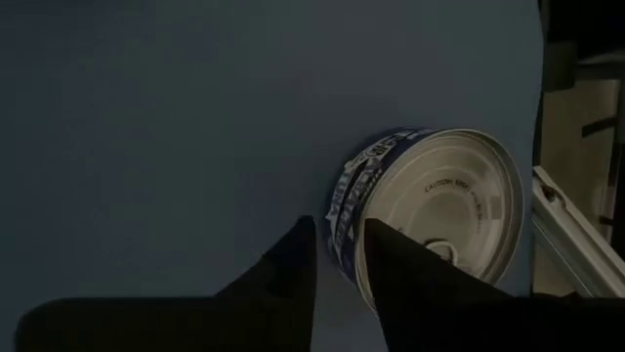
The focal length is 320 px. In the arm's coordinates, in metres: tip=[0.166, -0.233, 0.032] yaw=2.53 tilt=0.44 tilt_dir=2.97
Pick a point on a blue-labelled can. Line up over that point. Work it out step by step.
Blue-labelled can: pixel (430, 199)
Spot straight below the gripper: (307, 210)
Error right in the picture: about 0.038 m
Error up in the picture: about 0.008 m
Picture right, in the arm's axes = (cos(yaw), sin(yaw)) = (cos(2.53), sin(2.53)) = (-0.819, 0.574)
Picture up, in the arm's axes = (-sin(yaw), cos(yaw)) = (-0.574, -0.819)
Move = error right * picture right + error up * picture up = 0.038 * (-0.819, 0.574) + 0.008 * (-0.574, -0.819) = (-0.036, 0.015) m
Goal = tip + move = (0.166, -0.233) + (-0.036, 0.015) = (0.130, -0.218) m
Distance to move = sqrt((-0.036)^2 + 0.015^2) = 0.039 m
Lined up before moving (within 0.02 m)? 0.039 >= 0.02, so no
